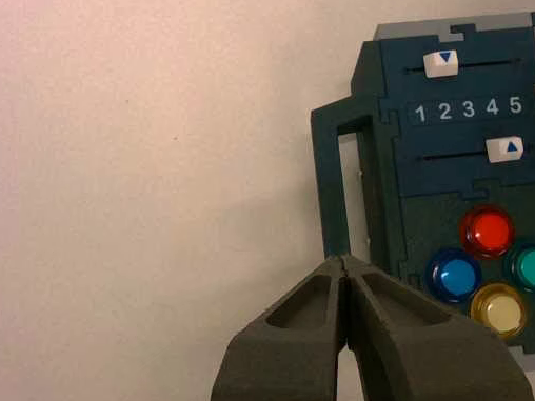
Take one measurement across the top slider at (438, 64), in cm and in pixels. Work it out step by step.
Physical span ≈ 2.0 cm
Endpoints: (423, 65), (458, 63)
Apparent span = √((458 − 423)² + (65 − 63)²) = 35 px
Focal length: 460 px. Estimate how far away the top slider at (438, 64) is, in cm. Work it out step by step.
Depth = focal length × physical span / apparent span = 460 × 2.0 / 35 = 26.3 cm
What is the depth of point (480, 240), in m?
0.27
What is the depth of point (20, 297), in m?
0.35
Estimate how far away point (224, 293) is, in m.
0.35
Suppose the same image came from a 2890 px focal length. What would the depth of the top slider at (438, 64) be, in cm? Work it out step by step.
Depth = focal length × physical span / apparent span = 2890 × 2.0 / 35 = 165.1 cm
